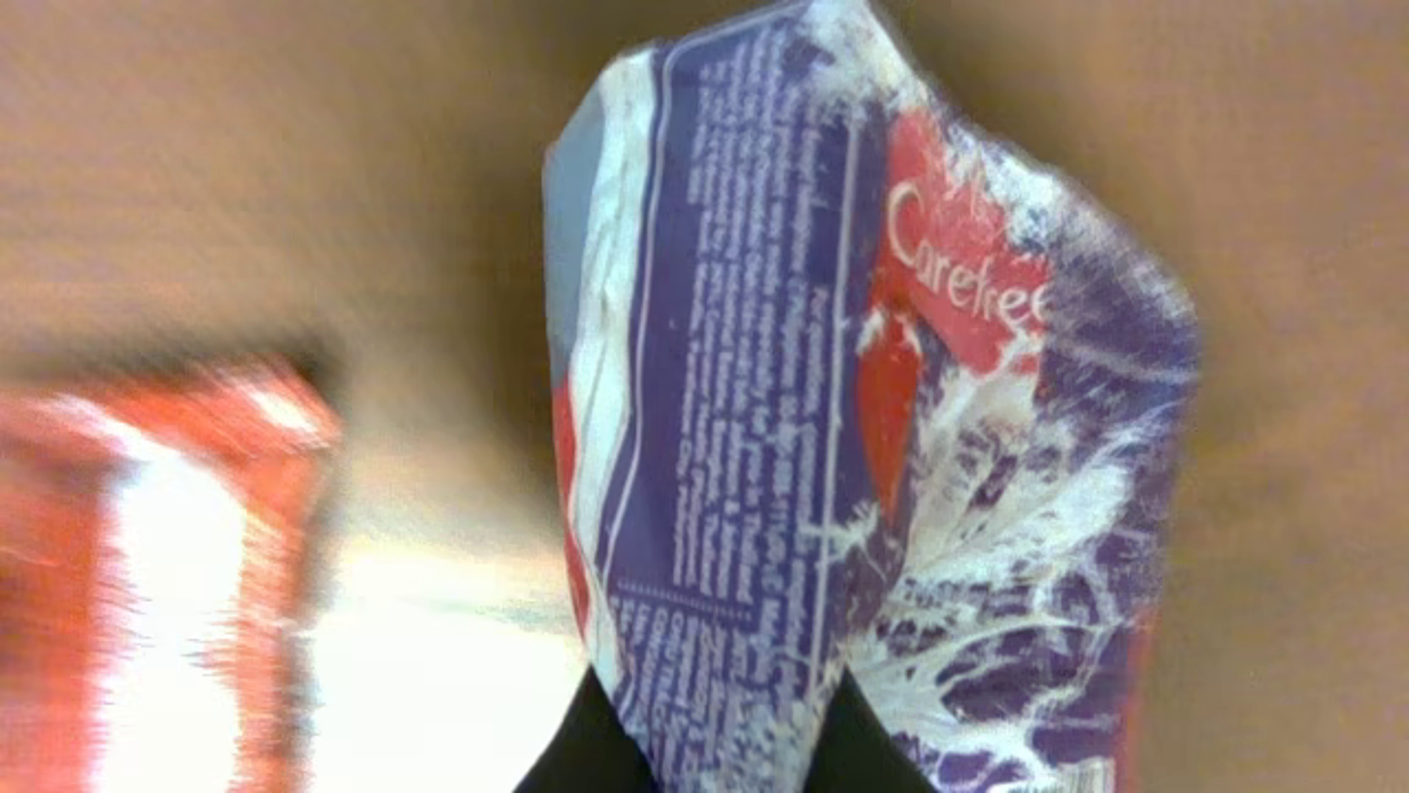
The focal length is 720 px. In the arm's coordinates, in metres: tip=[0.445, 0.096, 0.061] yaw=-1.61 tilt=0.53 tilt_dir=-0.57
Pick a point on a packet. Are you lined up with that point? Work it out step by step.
Packet: at (159, 465)
Going straight down, the gripper lands at: (609, 553)
Offset right in the picture ≈ -0.088 m
Offset up in the picture ≈ 0.022 m
Picture right, in the arm's axes = (cos(yaw), sin(yaw)) = (cos(-1.61), sin(-1.61)) = (-0.039, -0.999)
Picture up, in the arm's axes = (-sin(yaw), cos(yaw)) = (0.999, -0.039)
Move = offset right · picture right + offset up · picture up = -0.088 · (-0.039, -0.999) + 0.022 · (0.999, -0.039) = (0.025, 0.087) m
Goal = tip + move = (0.445, 0.096) + (0.025, 0.087) = (0.470, 0.183) m
Distance to move = √(0.025² + 0.087²) = 0.091 m
Lined up (within 0.02 m)? 0.091 ≥ 0.02, so no
